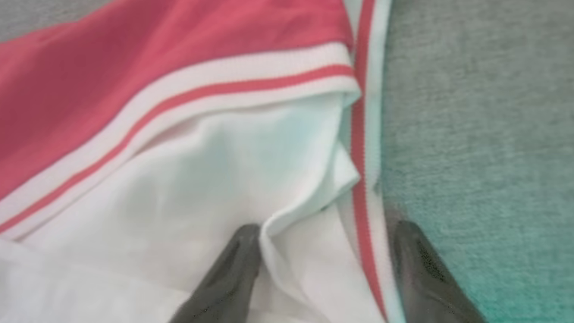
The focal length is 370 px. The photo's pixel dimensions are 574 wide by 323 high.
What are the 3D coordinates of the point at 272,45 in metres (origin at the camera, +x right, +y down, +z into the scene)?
(-0.004, -0.030, 0.102)

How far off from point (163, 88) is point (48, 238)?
55 mm

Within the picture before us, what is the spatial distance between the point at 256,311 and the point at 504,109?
8.1 cm

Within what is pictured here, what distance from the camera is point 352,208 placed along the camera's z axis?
3.80 inches

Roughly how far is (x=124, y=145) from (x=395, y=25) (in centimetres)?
8.3

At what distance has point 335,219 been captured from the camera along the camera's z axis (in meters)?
0.10

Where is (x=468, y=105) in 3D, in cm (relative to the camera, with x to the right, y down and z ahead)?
(4.7, -1.5, 9.6)

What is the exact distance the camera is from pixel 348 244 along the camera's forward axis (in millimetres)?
94

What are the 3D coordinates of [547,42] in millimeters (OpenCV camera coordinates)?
(67, -31, 94)

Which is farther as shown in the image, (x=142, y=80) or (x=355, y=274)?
(x=142, y=80)

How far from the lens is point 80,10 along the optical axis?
0.14 meters

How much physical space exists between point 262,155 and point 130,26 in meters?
0.06

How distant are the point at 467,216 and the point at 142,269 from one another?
0.09 metres

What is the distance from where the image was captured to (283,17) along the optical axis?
0.10 m

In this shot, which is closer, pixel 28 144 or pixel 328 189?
pixel 328 189

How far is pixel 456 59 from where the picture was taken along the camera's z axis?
0.328 ft

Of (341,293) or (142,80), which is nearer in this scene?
(341,293)

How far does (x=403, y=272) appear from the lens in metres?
0.09

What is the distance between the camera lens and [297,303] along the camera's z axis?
0.305 feet

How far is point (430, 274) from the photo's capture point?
8.1cm
